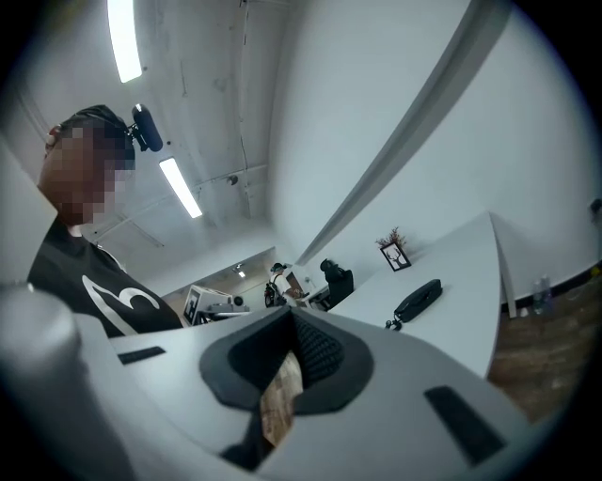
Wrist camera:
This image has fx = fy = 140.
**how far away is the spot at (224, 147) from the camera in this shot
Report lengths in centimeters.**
176.4 cm

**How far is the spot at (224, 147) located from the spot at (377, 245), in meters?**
2.409 m

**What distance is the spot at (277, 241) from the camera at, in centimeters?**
349.9 cm

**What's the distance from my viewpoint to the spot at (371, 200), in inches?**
45.1 in

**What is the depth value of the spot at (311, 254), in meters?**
2.603 m

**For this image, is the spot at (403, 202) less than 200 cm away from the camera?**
Yes

